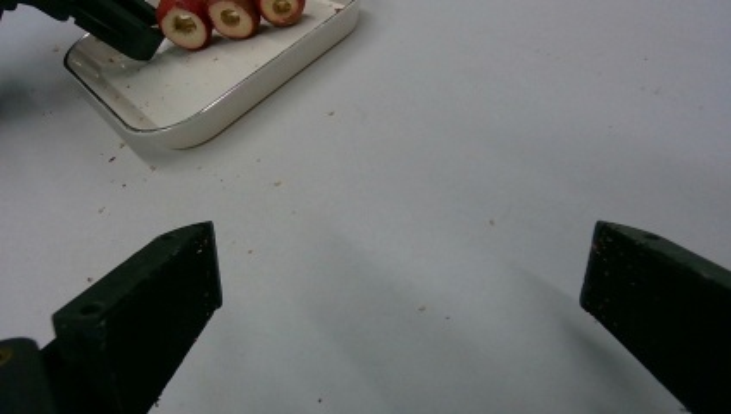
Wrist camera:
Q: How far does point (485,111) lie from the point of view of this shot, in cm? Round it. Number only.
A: 16
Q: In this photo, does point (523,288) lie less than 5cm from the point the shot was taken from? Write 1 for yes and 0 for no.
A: 0
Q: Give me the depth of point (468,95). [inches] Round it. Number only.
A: 7
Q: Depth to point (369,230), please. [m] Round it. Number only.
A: 0.14
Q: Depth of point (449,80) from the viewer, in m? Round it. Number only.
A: 0.17
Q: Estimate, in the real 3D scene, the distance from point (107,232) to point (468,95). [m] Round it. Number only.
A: 0.17
